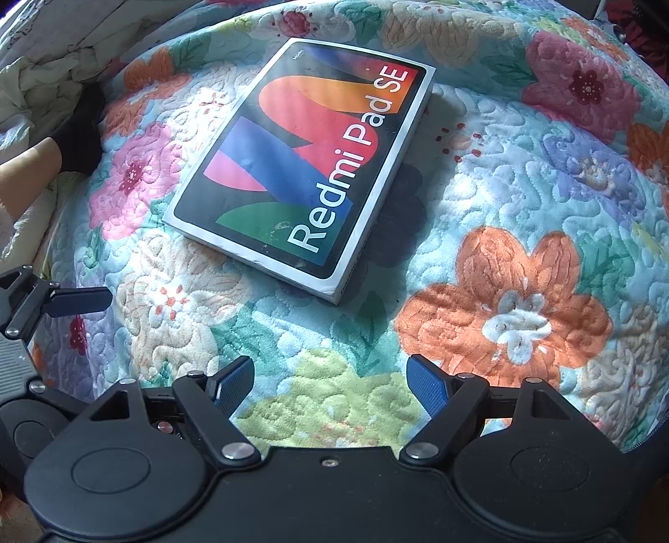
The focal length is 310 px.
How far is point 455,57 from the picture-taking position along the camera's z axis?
25.0 centimetres

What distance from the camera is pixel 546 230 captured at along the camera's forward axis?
8.72 inches

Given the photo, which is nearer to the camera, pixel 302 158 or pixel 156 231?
pixel 302 158

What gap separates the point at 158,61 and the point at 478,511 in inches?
22.00

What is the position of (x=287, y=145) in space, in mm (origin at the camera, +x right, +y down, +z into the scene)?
(-36, -125, 246)

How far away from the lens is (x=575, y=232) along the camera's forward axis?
213 millimetres

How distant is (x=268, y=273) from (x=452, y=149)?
0.21m

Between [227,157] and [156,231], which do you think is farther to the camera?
[156,231]

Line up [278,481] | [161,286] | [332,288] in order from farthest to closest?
[161,286], [332,288], [278,481]

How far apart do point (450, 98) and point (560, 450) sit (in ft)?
1.14

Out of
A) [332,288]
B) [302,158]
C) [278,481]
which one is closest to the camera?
[278,481]

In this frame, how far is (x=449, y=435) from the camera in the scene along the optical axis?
0.201 feet

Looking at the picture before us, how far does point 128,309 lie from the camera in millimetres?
268

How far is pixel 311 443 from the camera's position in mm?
221

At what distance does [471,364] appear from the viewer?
21.8 centimetres

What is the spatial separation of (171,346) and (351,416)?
0.549 feet

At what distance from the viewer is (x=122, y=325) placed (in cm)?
26.7

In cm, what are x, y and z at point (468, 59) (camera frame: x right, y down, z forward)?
(15.3, -25.5, 24.5)

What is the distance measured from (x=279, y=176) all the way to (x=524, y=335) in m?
0.24

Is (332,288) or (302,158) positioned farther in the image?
(302,158)

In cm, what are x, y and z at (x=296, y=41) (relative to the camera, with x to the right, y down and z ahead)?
(-3.8, -28.8, 27.2)

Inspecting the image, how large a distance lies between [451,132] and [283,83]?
17.6 cm

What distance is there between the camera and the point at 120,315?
0.885 ft
